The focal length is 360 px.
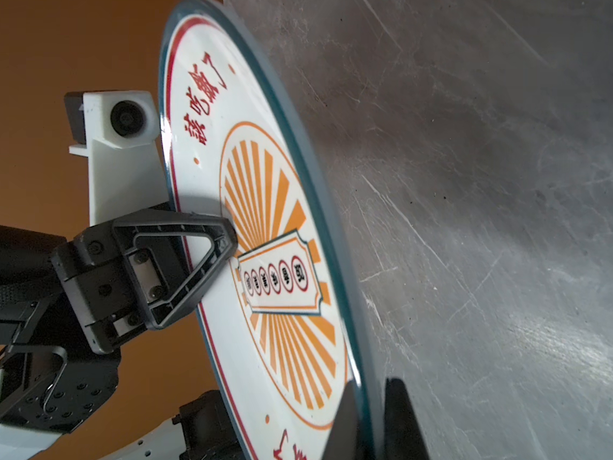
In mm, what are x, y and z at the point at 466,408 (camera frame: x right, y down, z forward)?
(120, 124, 263)

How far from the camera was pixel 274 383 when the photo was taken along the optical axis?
190 millimetres

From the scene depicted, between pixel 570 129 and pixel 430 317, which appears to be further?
pixel 430 317

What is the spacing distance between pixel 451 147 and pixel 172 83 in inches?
6.98

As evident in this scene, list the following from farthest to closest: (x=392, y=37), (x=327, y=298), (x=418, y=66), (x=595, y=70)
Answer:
(x=392, y=37)
(x=418, y=66)
(x=595, y=70)
(x=327, y=298)

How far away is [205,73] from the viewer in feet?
0.508

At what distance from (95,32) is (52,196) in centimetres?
26.0

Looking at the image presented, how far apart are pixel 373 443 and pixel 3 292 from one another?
0.903ft

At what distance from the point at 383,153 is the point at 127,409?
0.721 m

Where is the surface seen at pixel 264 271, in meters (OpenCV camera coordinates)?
(-0.017, 0.017, 0.173)

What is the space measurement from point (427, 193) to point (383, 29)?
140 millimetres

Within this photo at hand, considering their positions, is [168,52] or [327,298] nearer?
[327,298]

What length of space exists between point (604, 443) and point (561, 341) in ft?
0.163

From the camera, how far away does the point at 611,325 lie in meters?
0.164

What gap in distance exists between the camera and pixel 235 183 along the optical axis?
178mm

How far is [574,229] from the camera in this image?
0.173 m

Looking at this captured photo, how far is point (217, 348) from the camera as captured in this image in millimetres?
241

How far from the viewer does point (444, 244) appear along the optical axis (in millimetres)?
260

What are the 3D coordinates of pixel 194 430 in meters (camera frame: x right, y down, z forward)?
(-0.126, 0.221, 0.489)

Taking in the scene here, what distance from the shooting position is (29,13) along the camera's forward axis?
0.612 meters

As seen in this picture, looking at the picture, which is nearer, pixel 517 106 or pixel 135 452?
pixel 517 106

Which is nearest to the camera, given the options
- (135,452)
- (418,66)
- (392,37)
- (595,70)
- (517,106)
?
(595,70)

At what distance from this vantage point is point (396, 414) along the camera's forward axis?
80mm
